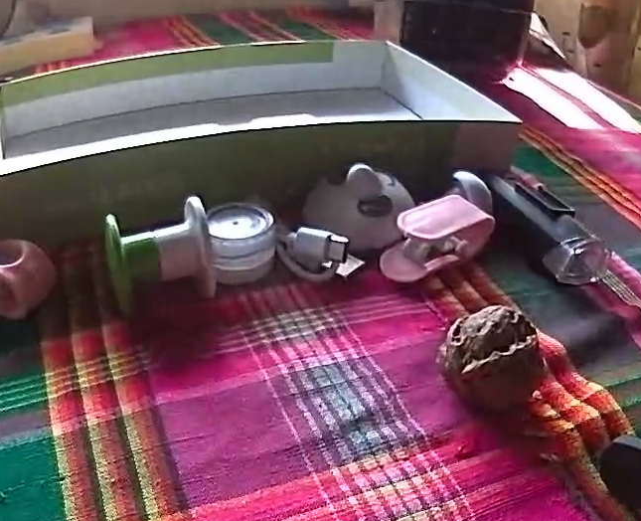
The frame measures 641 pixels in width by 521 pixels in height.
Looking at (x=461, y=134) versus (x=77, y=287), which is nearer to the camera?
(x=77, y=287)

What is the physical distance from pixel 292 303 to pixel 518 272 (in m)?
0.091

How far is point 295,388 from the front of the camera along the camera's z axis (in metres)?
0.170

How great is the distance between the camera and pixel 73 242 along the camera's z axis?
22.8cm

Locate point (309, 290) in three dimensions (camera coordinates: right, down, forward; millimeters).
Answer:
(-4, 10, 210)

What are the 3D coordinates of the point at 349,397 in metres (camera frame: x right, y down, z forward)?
(0.008, 0.038, 0.168)

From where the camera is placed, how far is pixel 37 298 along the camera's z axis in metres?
0.191

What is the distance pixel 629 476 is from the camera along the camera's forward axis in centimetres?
13.7

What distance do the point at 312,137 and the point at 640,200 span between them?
0.193 metres

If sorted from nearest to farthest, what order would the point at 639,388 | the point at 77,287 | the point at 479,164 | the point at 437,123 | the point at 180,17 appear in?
1. the point at 639,388
2. the point at 77,287
3. the point at 437,123
4. the point at 479,164
5. the point at 180,17

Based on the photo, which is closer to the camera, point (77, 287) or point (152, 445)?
point (152, 445)

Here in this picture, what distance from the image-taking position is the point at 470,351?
15.8 cm

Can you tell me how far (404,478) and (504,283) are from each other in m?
0.103

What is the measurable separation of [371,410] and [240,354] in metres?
0.044

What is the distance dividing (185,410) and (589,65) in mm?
580

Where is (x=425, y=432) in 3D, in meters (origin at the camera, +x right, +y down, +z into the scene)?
(0.028, 0.046, 0.158)

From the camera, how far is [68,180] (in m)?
0.214

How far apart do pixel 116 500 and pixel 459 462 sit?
89mm

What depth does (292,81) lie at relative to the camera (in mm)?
377

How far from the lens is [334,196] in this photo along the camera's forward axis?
23.4cm

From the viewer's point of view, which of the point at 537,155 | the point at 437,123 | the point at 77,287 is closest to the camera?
the point at 77,287

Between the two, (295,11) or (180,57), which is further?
(295,11)

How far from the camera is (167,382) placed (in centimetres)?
16.9
